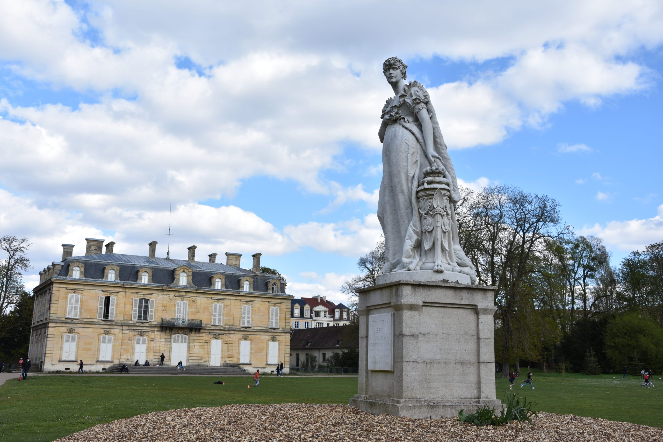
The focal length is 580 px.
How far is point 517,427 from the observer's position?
737 centimetres

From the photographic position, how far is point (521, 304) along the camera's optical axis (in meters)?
36.7

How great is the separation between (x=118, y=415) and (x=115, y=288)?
44331 millimetres

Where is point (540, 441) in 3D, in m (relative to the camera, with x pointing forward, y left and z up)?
(6.69, -2.43, -2.56)

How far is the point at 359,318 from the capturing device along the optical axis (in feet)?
30.2

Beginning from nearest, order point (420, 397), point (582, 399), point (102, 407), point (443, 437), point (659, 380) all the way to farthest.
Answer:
point (443, 437)
point (420, 397)
point (102, 407)
point (582, 399)
point (659, 380)

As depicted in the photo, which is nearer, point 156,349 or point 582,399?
point 582,399

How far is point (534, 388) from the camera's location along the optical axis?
29.5 m

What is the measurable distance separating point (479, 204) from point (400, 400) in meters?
33.0

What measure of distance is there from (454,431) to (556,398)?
16354 millimetres

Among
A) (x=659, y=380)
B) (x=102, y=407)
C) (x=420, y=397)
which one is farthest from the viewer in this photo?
(x=659, y=380)

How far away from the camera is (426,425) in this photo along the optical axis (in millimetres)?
7230

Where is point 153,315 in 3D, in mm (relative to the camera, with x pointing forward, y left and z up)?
(55219, 17073, -9039)

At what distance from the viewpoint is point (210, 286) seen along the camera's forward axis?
58781 mm

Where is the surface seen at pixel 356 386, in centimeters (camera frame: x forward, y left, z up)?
(3042, -132, -873)

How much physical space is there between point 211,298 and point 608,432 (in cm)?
5319

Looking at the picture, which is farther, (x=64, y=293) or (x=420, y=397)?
(x=64, y=293)

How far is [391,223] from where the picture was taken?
9.56 m

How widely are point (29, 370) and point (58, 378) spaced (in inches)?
769

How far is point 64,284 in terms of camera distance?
5184cm

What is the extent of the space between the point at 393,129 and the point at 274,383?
28678 millimetres

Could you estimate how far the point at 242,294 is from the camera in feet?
195

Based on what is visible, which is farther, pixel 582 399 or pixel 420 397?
pixel 582 399
